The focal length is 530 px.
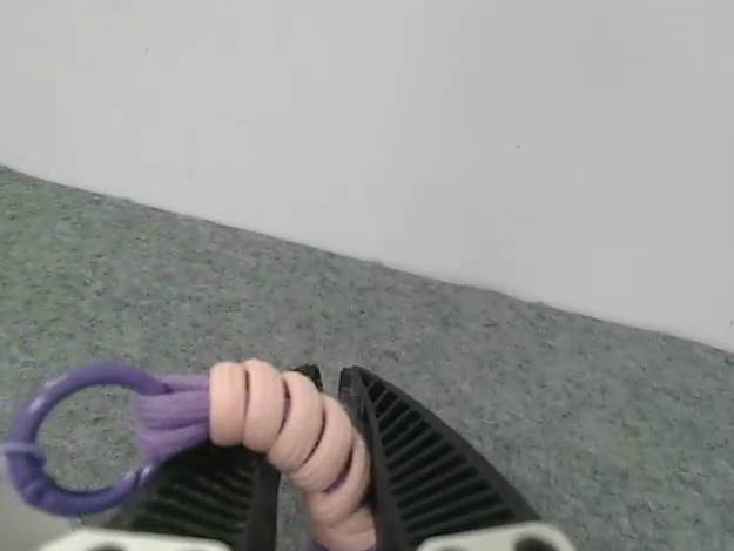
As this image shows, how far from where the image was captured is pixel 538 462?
0.32 metres

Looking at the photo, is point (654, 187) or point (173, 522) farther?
point (654, 187)

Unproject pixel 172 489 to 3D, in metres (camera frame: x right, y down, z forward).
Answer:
(-0.031, 0.034, 0.085)

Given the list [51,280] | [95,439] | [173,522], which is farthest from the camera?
[51,280]

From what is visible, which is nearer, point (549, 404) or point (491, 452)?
point (491, 452)

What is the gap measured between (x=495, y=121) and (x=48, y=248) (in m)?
0.32

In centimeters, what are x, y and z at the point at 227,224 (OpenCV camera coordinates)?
(-11.5, -4.2, 43.9)

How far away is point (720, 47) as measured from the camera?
30.7cm

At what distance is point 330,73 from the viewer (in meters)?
0.35

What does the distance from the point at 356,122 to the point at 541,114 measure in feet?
0.41

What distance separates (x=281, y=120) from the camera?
14.83 inches

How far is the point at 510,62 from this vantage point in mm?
330

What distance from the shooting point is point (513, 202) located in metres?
0.40

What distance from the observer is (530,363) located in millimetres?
379

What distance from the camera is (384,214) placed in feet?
1.38

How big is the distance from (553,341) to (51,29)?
0.41m

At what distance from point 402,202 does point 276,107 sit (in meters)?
0.12

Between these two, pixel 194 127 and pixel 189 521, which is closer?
pixel 189 521

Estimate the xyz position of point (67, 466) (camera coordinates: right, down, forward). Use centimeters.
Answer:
(-15.1, 9.7, 27.0)

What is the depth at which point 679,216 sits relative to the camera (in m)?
0.39

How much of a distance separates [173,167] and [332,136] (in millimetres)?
129

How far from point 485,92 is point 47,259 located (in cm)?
31.3

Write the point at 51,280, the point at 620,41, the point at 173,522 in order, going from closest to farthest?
the point at 173,522, the point at 620,41, the point at 51,280
